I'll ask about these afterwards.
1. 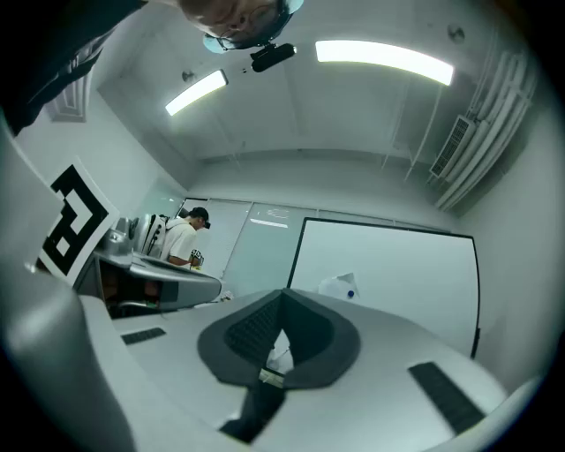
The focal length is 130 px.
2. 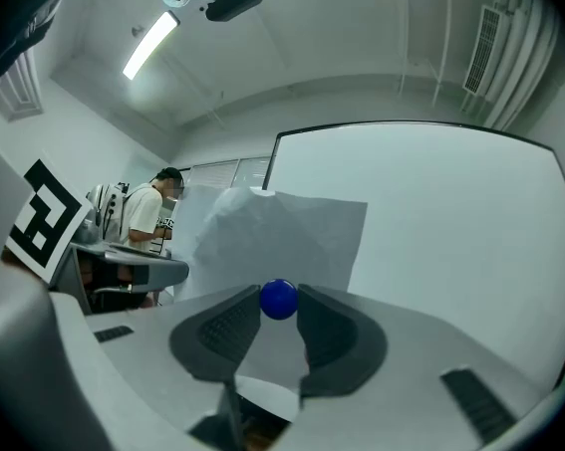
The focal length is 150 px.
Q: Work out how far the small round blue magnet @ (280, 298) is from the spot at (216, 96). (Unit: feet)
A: 9.3
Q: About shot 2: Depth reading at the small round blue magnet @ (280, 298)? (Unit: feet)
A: 0.4
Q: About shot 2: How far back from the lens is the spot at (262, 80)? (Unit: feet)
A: 4.7
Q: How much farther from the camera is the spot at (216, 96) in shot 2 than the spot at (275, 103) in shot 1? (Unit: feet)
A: 0.8
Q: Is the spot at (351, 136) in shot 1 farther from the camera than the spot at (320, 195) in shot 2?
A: Yes.
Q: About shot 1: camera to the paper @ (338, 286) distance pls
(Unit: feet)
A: 1.9
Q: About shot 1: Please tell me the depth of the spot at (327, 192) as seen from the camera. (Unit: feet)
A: 6.3
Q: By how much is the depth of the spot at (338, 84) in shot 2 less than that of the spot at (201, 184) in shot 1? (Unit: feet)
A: 4.6
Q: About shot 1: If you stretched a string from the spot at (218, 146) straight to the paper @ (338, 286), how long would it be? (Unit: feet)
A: 10.1
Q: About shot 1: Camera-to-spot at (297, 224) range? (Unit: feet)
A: 6.0
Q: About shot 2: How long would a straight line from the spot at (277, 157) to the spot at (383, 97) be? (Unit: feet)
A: 6.7
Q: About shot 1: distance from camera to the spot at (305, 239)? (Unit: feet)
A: 2.5
